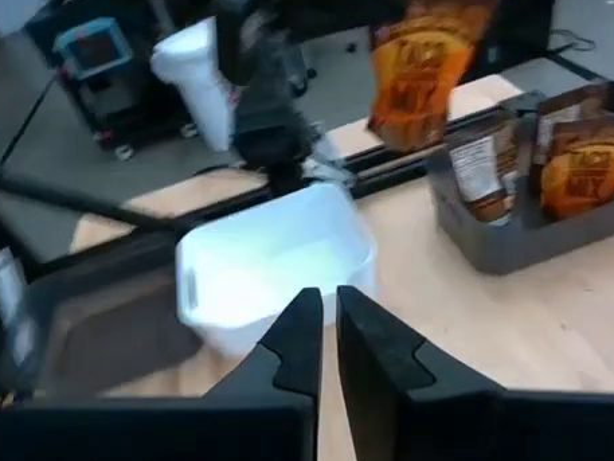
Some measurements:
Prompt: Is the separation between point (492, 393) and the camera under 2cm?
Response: no

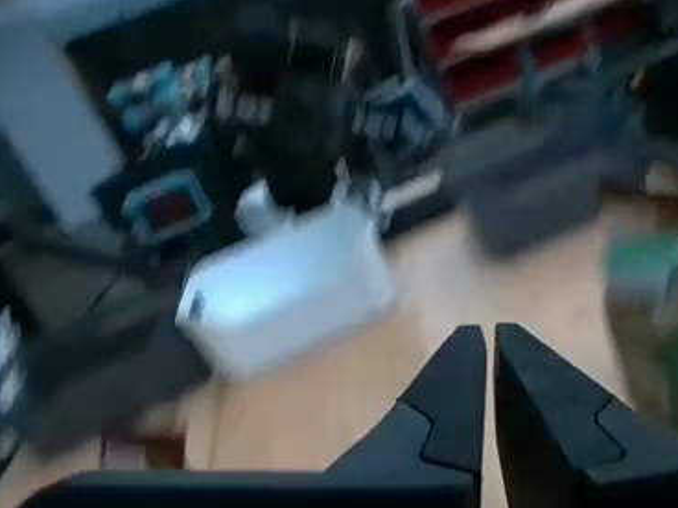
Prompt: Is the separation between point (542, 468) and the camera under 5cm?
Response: no

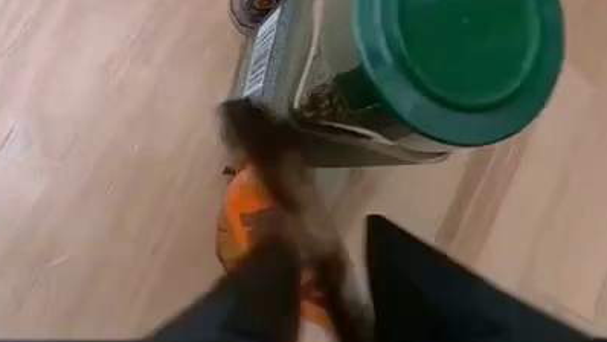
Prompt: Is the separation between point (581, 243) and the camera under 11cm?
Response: no

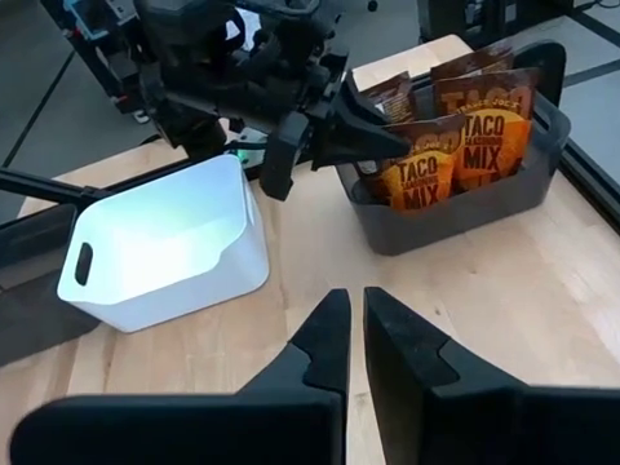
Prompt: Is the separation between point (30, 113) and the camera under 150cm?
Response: no

